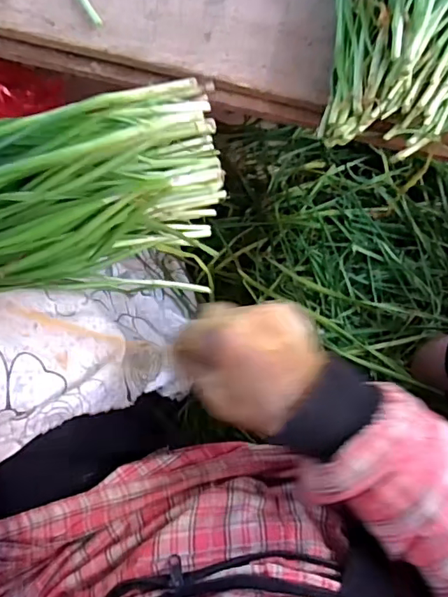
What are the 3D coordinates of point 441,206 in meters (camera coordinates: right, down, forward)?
(0.290, -0.123, 0.674)

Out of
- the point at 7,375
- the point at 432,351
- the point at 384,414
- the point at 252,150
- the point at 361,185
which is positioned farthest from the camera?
the point at 252,150

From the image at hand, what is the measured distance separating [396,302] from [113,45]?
45.4 cm

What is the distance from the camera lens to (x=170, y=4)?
0.421 m

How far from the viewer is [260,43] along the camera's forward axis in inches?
16.30

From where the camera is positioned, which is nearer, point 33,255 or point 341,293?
point 33,255

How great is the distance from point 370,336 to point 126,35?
17.45 inches

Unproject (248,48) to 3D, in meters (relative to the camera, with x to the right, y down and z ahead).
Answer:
(0.020, -0.208, 0.413)

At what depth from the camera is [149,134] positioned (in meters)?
0.291

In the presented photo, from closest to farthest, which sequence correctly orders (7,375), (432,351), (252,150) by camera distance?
(7,375)
(432,351)
(252,150)

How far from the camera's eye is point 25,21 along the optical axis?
416 mm

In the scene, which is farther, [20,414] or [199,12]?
[199,12]

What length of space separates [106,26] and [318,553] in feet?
1.413

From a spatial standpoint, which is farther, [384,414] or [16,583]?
[16,583]

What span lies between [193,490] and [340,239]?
441mm

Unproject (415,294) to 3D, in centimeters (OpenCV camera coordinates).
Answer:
(24.7, -0.6, 65.1)

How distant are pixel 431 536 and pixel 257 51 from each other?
0.371m

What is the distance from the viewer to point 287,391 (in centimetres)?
29.2

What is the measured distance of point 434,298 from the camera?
645 mm

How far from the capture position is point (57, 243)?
12.43 inches

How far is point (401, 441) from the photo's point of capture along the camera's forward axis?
0.282 m

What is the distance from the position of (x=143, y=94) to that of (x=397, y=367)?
480 mm

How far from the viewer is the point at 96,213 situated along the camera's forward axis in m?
0.309
